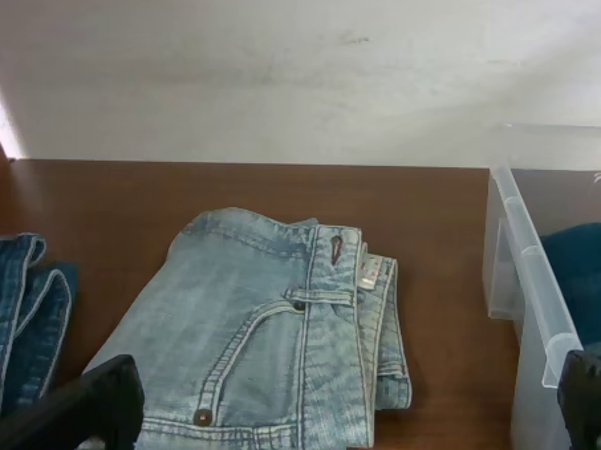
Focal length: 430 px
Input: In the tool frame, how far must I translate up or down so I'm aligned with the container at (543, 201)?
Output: Shift 2.9 in down.
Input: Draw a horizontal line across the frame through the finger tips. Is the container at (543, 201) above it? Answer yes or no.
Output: Yes.
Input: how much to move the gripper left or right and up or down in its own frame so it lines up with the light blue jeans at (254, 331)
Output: Shift 2.7 in left and 4.9 in down.
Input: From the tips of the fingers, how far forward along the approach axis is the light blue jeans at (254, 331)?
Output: Looks like 6.4 in.
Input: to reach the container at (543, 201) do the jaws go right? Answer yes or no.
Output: Yes.
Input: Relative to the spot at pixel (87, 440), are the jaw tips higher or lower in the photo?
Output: The jaw tips are higher in the photo.
